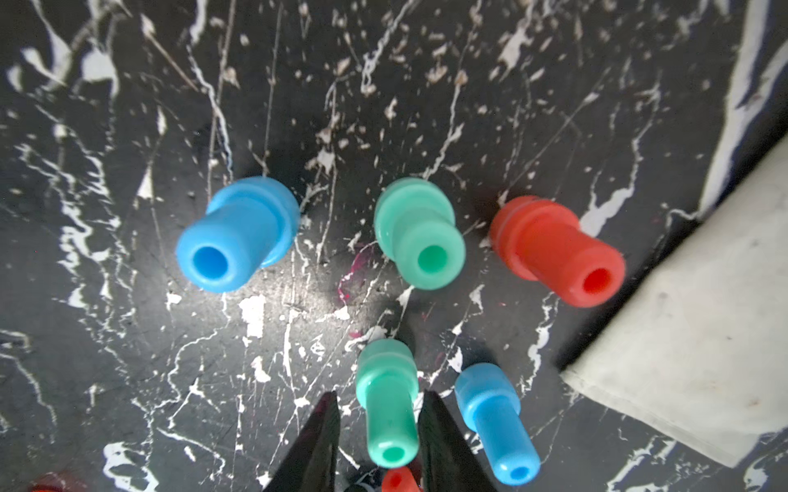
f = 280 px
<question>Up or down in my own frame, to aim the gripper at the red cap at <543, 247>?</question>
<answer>up</answer>
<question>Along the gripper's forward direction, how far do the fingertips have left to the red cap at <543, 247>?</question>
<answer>approximately 1.2 cm</answer>
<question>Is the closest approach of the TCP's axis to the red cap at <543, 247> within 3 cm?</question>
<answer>nope</answer>
